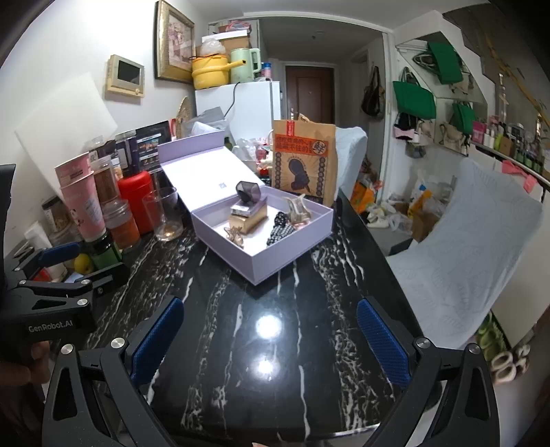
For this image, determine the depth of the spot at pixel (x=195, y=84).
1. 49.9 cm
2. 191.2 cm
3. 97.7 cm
3
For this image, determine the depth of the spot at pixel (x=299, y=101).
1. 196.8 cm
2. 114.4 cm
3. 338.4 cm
3
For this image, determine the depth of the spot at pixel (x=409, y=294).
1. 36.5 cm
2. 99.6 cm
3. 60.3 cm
3
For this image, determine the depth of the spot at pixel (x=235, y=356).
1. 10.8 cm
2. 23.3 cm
2
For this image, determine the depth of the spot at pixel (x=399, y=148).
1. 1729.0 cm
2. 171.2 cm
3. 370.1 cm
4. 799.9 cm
2
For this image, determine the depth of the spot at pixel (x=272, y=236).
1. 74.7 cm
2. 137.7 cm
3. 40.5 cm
3
